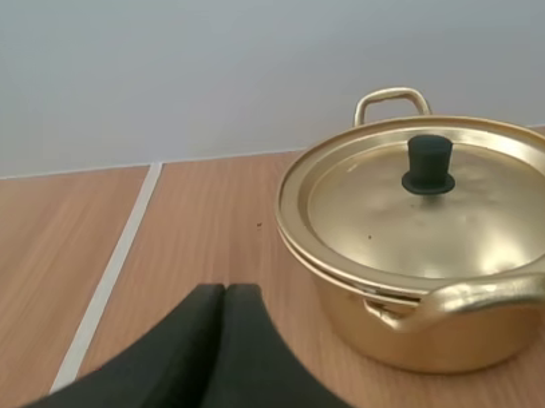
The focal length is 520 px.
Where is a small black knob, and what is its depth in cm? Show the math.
Pixel: (429, 151)
Edge pixels: (428, 135), (428, 194)
Size in the image = 194 - 135 = 59 px
Actual size ≈ 3.0 cm
Distance from the camera = focal length * actual size / size in the image = 520 * 3.0 / 59 = 26.4 cm
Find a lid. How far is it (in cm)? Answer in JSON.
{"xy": [402, 205], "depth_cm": 26.4}
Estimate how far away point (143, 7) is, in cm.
42.9
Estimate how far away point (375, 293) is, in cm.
22.0
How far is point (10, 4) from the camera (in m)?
0.427
